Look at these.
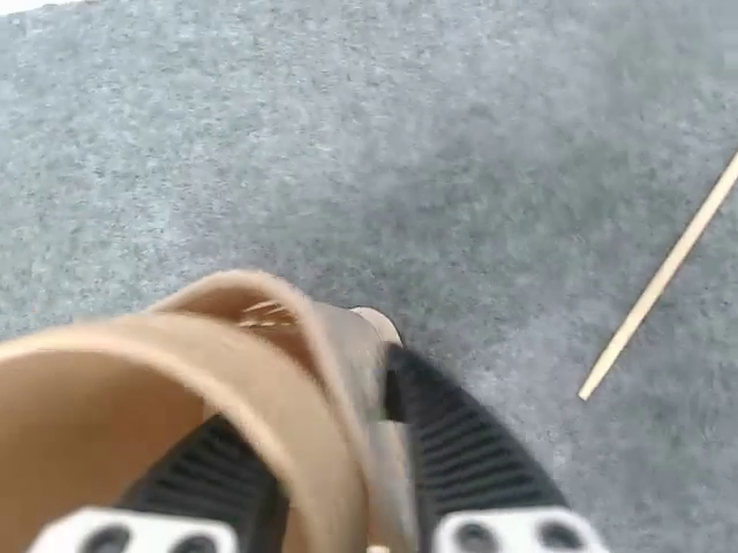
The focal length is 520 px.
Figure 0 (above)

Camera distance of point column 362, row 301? 0.243 m, roughly.
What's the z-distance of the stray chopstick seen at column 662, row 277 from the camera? Depth: 0.226 m.
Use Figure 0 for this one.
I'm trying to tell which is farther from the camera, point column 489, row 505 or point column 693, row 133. Point column 693, row 133 is farther.
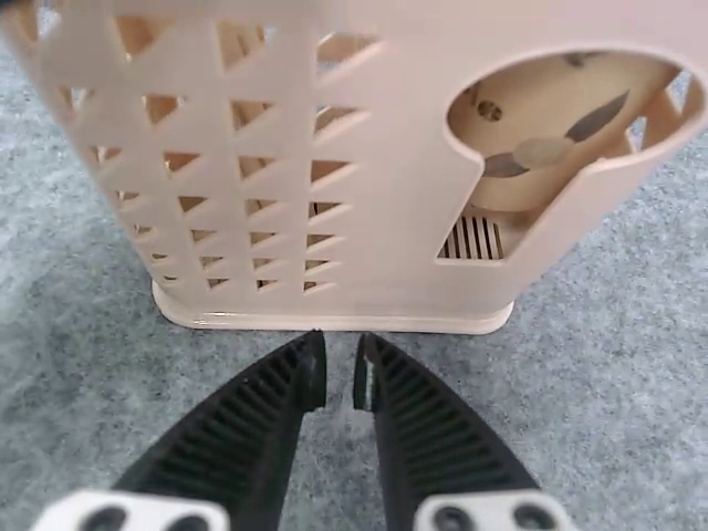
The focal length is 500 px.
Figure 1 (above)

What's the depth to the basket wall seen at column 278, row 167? The depth is 0.110 m.
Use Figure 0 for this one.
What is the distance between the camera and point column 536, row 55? Maybe 0.246 m.
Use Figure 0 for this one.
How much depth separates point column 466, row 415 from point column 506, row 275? My estimate is 0.128 m.
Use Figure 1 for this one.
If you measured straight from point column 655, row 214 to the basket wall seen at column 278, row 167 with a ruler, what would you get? Straight line: 0.207 m.
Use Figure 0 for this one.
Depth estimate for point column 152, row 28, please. 0.284 m, roughly.
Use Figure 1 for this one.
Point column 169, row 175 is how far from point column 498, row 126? Around 0.073 m, point to point.
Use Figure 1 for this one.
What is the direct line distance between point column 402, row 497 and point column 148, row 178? The distance is about 0.086 m.
